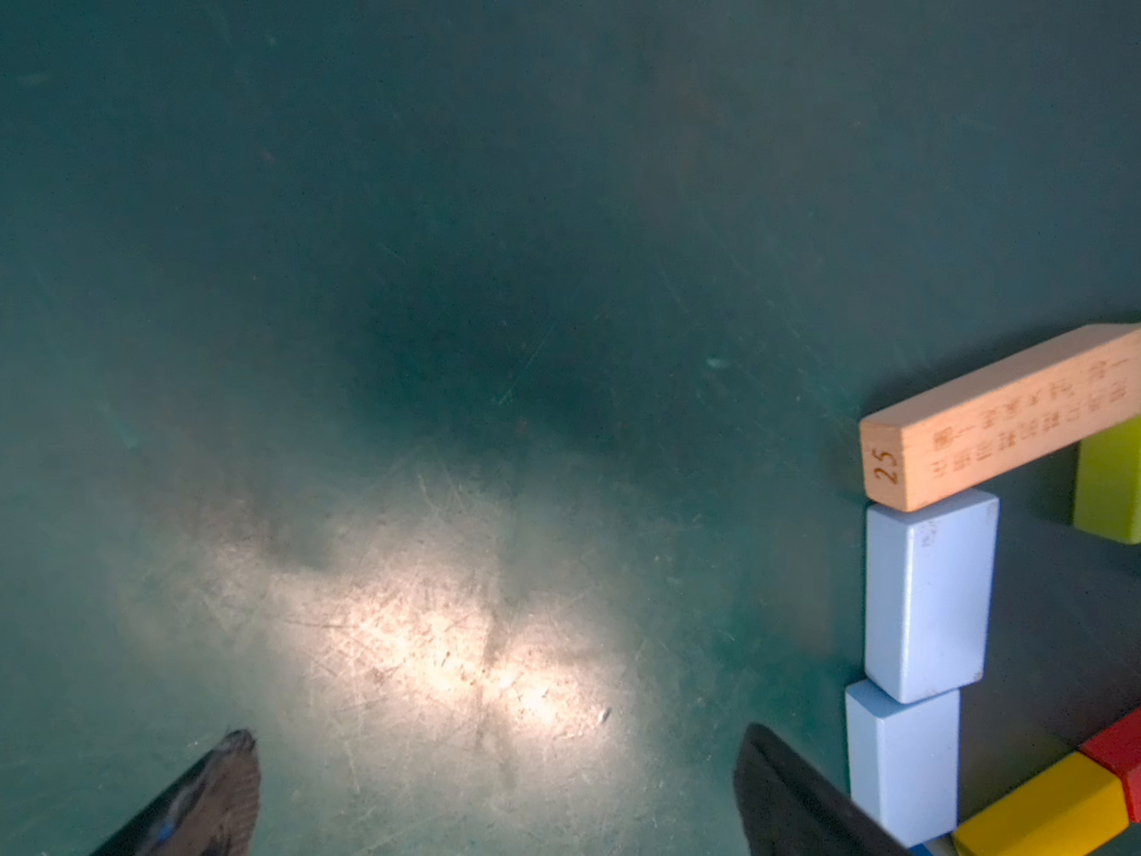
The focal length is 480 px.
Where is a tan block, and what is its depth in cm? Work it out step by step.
Pixel: (1006, 415)
Opposite edges: (988, 365), (1029, 462)
Span in pixels = sqrt((1029 - 988)^2 + (462 - 365)^2) = 105 px
Actual span: about 2.8 cm
Distance = focal length * actual span / span in pixels = 480 * 2.8 / 105 = 12.8 cm
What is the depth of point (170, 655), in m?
0.127
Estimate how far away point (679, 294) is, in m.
0.121
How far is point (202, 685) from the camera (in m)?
0.131
